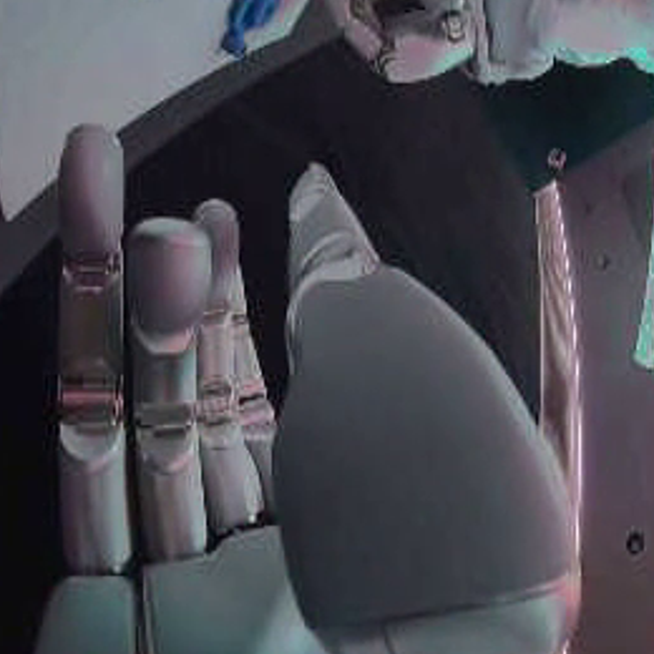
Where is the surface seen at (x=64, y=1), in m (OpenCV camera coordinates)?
(-0.121, -0.121, 0.098)

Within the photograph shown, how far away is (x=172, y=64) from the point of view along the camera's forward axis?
0.233m

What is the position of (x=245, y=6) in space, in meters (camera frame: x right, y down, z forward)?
(-0.069, -0.223, 0.236)

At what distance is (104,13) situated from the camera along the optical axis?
12.8cm

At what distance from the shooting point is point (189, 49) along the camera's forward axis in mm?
237

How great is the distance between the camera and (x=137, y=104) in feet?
0.761

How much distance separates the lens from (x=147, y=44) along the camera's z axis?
18.4 centimetres

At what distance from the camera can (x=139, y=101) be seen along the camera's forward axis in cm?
23.3

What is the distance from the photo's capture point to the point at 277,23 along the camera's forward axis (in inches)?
14.00

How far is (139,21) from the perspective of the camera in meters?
0.159

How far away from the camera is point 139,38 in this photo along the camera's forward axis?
0.565ft
